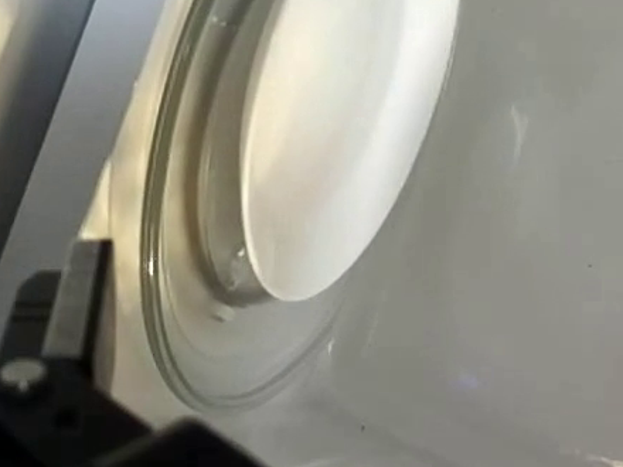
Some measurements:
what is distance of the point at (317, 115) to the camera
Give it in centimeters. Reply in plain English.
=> In camera coordinates, the point at (317, 115) has a depth of 42.0 centimeters.
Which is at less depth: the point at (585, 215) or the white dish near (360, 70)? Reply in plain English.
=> Of the two, the point at (585, 215) and the white dish near (360, 70), the one nearest the camera is the white dish near (360, 70).
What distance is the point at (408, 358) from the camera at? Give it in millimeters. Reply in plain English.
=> The depth of the point at (408, 358) is 547 millimeters.
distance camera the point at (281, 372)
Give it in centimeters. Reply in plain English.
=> The distance from the camera to the point at (281, 372) is 46.3 centimeters.
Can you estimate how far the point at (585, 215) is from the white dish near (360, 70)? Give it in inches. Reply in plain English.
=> The vector from the white dish near (360, 70) to the point at (585, 215) has a length of 6.3 inches.
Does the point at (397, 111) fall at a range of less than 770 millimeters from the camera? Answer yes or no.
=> Yes
